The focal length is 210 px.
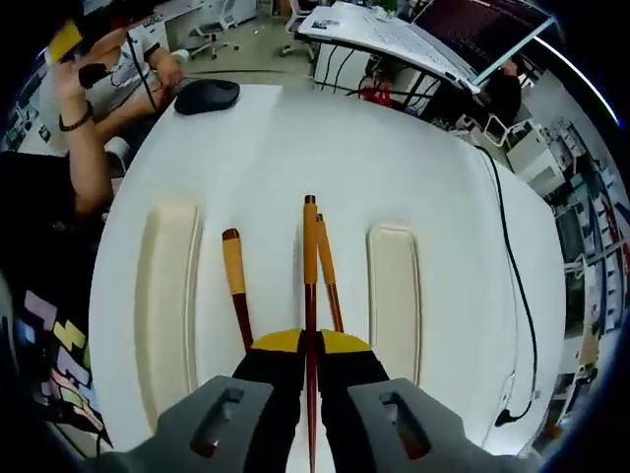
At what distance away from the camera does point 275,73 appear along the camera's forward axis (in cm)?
141.1

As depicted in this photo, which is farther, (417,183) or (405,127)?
(405,127)

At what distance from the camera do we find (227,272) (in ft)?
0.512

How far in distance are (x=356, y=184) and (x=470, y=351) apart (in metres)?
0.244

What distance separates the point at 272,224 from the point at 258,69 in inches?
79.61

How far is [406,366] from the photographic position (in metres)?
0.153

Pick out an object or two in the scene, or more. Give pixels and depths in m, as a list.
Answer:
- black mouse [207,96]: 0.200 m

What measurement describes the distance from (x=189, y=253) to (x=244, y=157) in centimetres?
11.4

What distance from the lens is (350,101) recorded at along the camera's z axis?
267mm

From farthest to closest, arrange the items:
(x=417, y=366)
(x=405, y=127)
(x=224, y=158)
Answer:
(x=405, y=127) > (x=224, y=158) > (x=417, y=366)

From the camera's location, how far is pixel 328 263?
0.172m

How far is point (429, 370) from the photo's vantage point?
15.5cm

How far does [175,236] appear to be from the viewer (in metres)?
0.160

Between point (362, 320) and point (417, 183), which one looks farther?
point (417, 183)

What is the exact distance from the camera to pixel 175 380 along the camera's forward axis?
0.385 ft

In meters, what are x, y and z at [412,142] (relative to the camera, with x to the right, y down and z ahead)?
(0.148, -0.139, 0.257)

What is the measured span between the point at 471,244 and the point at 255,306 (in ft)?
0.869

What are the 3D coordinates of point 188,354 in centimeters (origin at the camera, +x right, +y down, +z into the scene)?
(-10.2, 9.7, 12.9)
